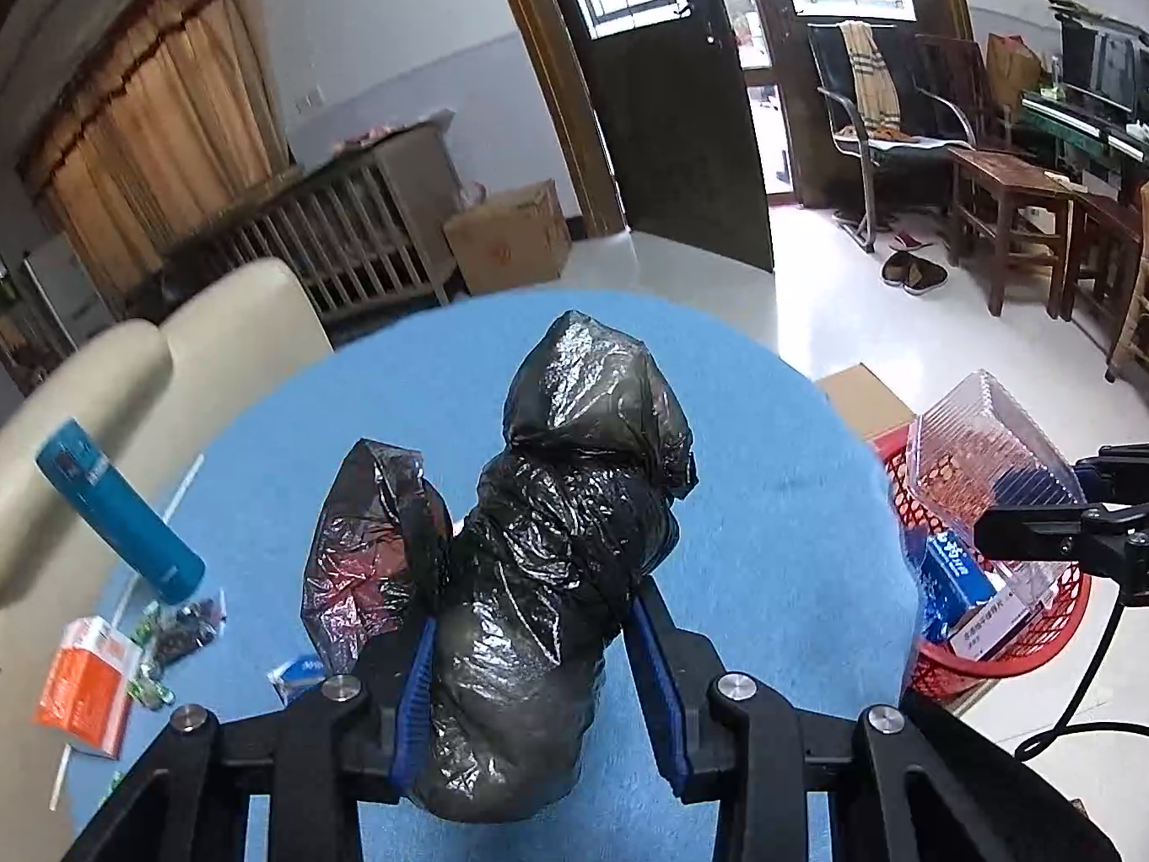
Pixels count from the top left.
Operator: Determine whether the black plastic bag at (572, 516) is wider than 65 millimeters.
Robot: no
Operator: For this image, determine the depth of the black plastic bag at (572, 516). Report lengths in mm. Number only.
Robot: 103
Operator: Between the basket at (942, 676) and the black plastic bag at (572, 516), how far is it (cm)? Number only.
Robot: 32.7
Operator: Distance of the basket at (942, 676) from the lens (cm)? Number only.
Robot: 24.0
